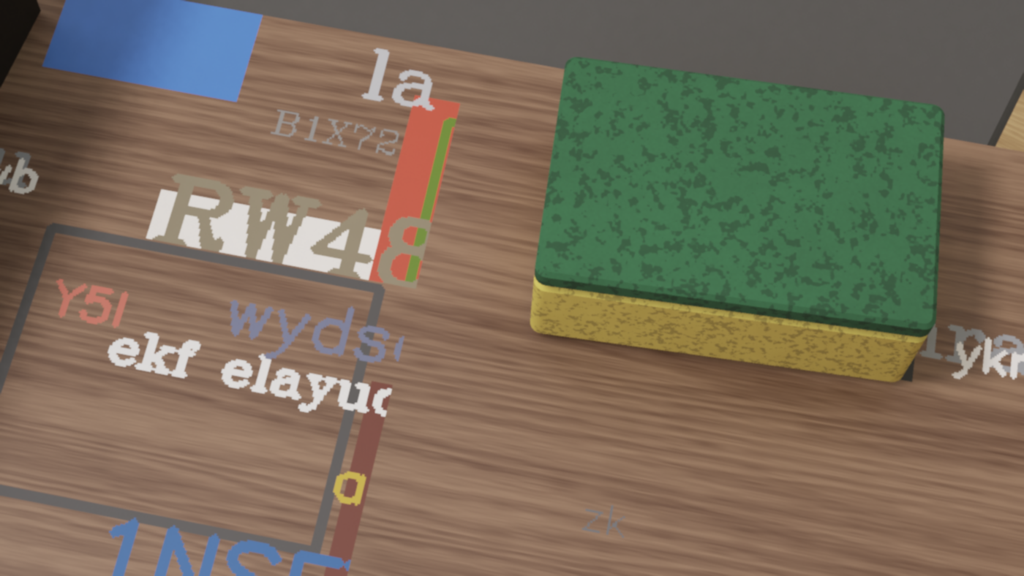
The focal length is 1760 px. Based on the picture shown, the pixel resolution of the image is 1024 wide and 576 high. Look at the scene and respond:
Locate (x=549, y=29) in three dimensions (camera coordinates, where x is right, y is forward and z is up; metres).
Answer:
(0.009, 0.435, 0.064)

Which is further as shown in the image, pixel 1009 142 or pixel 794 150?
pixel 1009 142

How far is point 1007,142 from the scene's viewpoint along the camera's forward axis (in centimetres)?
135.7

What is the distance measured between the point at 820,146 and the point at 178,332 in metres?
0.15

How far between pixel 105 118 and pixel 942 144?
19.5cm

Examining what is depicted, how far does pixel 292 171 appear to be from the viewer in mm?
416

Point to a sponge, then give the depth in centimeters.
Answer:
(741,220), 37.7 centimeters

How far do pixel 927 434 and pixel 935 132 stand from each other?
67 mm

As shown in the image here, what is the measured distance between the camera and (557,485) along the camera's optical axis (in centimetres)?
38.5

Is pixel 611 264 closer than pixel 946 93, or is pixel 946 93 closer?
pixel 611 264

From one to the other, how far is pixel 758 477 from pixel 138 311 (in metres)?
0.14

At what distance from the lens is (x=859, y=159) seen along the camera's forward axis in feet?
1.26

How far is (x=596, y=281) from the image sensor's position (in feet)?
1.22

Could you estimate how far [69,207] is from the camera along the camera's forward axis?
410 millimetres

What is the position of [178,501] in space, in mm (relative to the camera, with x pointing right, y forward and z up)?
(-72, 381, -46)

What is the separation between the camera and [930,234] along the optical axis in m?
0.38

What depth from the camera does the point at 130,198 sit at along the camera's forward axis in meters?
0.41

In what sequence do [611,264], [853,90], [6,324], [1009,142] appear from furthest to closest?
1. [1009,142]
2. [853,90]
3. [6,324]
4. [611,264]
